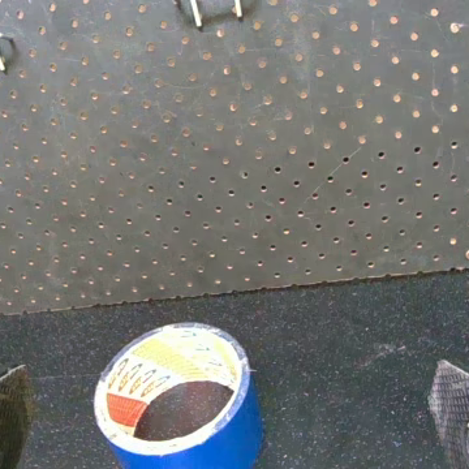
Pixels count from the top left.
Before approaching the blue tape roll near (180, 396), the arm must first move 0.04 metres to the left and 0.16 metres down.
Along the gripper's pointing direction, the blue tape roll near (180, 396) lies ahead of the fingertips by 0.13 metres.
